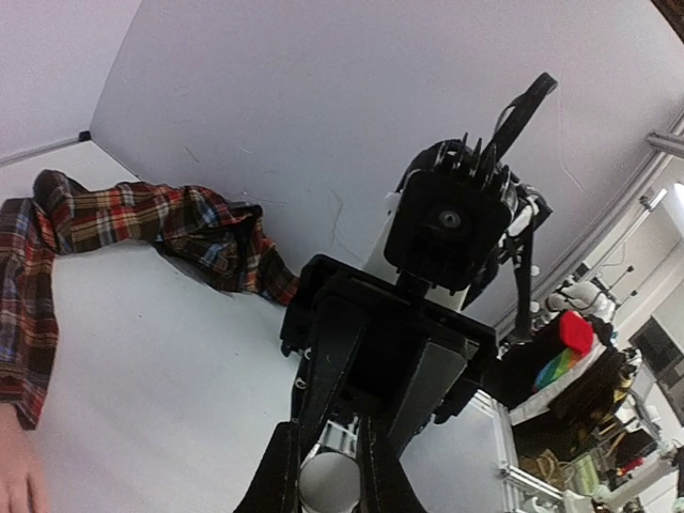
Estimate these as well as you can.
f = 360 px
Figure out the depth difference between point (646, 275) and the closer point (294, 450) Depth difference is 125.5 inches.
Is the camera closer to point (298, 339) than to point (615, 385)? True or false? true
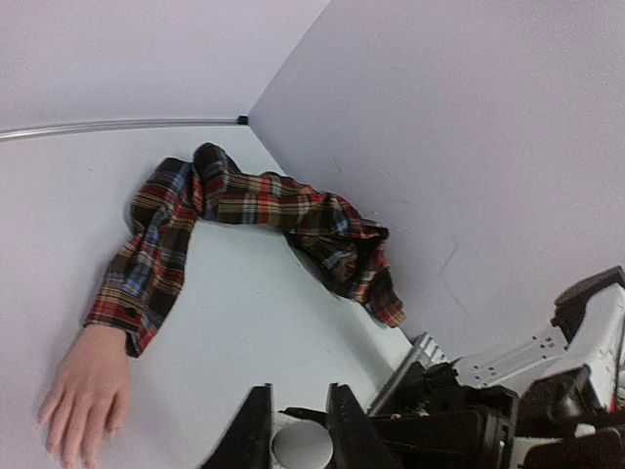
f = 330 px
Figure out the depth difference between point (320, 178) and the closer point (174, 325) Depth difference is 15.0 inches.
Is the camera closer to point (258, 178) than to point (372, 446)? True or false? false
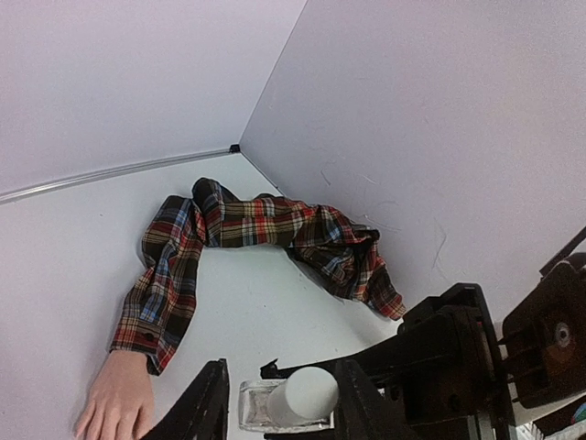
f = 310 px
Figure out the depth difference between point (447, 230) and the closer point (22, 116) Depth difference is 8.3 inches.
Is the camera closer to point (81, 412) than to point (397, 213)? True or false? true
